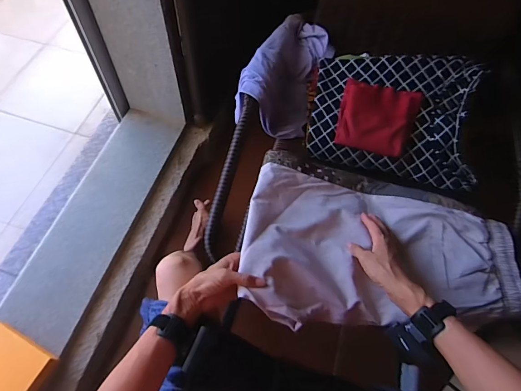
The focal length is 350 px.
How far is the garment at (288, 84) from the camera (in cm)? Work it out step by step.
Endpoints: (314, 24), (272, 137)
True span ~ 28.8 cm
Apparent span = sqrt((314 - 272)**2 + (137 - 24)**2) = 121 px
Distance from the camera = focal length * true span / apparent span = 350 * 28.8 / 121 = 83.3 cm
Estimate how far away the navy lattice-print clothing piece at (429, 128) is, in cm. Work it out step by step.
Endpoints: (308, 122), (465, 122)
True span ~ 32.8 cm
Apparent span = 465 - 308 = 157 px
Distance from the camera = focal length * true span / apparent span = 350 * 32.8 / 157 = 73.1 cm
